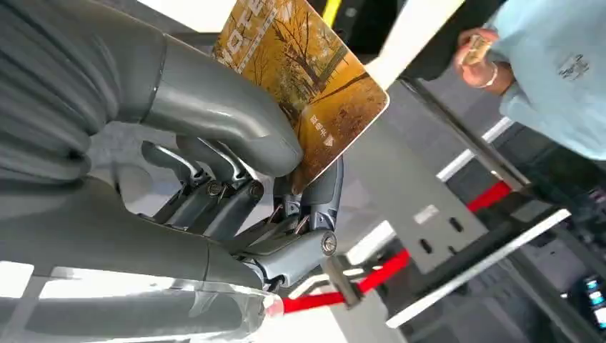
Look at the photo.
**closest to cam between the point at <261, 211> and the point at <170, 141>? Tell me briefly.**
Closer: the point at <170, 141>

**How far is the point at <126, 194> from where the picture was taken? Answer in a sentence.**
It's roughly 1.53 m from the lens.

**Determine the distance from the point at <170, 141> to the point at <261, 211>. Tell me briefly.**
Approximately 0.91 m.

